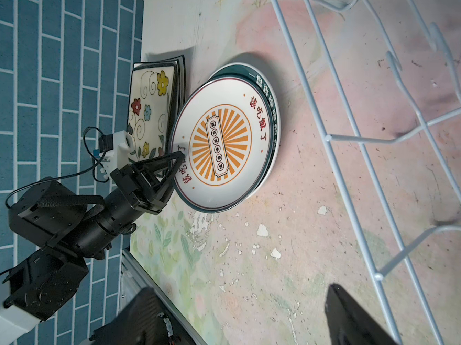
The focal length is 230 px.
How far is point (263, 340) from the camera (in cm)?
34.8
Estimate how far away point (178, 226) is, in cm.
51.5
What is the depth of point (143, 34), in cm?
63.6
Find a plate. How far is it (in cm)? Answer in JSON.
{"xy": [223, 136], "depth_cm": 37.2}
